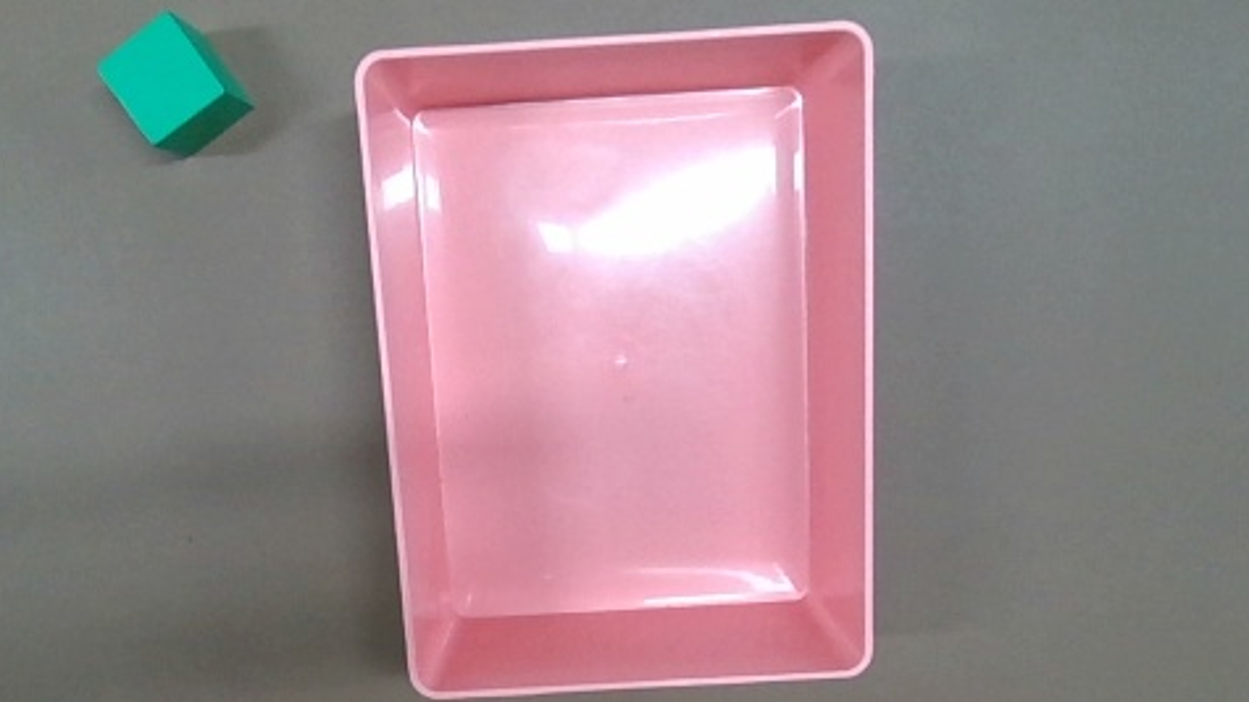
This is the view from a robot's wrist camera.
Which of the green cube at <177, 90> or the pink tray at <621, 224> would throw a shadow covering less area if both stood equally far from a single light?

the green cube

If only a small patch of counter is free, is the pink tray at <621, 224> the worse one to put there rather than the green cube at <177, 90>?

yes

